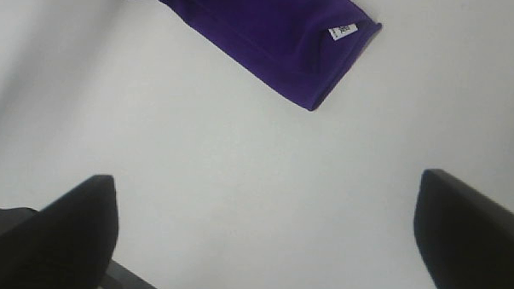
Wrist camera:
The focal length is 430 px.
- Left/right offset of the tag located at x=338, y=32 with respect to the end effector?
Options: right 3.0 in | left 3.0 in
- right 3.0 in
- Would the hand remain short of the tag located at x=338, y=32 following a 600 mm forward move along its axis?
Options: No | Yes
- No
